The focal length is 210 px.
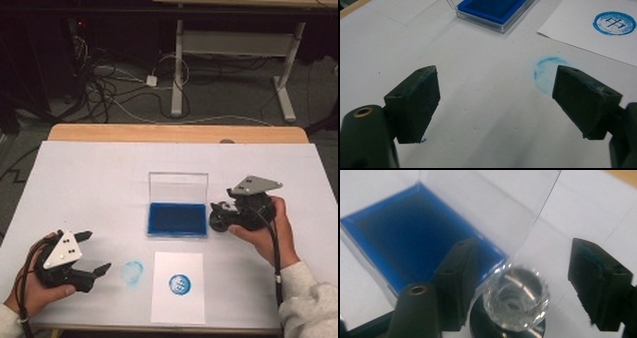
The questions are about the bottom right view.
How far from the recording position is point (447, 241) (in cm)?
18.7

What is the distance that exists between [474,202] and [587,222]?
0.134m

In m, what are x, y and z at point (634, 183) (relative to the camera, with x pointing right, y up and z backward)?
(0.236, 0.113, -0.305)

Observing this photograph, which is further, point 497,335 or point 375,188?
point 375,188

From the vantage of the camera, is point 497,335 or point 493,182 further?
point 493,182

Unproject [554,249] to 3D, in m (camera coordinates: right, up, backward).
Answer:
(0.068, 0.004, -0.205)

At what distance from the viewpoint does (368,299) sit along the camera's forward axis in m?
0.171

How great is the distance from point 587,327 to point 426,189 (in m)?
0.203

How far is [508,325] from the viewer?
0.104 meters

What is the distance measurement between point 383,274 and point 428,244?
4.2cm

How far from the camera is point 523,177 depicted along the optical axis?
0.851 ft

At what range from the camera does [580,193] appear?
25.8cm

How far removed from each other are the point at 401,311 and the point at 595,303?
71 mm

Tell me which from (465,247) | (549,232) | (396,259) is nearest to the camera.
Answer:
(465,247)

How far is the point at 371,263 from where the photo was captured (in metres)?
0.181

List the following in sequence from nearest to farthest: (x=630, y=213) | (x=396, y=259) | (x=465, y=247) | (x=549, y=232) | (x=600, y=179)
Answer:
(x=465, y=247), (x=396, y=259), (x=549, y=232), (x=630, y=213), (x=600, y=179)

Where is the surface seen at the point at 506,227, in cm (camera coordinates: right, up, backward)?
(2.0, 2.9, -21.9)

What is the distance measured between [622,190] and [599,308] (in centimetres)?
26.2

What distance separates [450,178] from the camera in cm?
26.1

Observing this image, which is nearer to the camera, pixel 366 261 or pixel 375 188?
pixel 366 261

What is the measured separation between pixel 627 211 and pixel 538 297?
0.222m

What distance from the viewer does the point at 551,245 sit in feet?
0.683

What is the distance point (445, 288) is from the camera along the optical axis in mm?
76
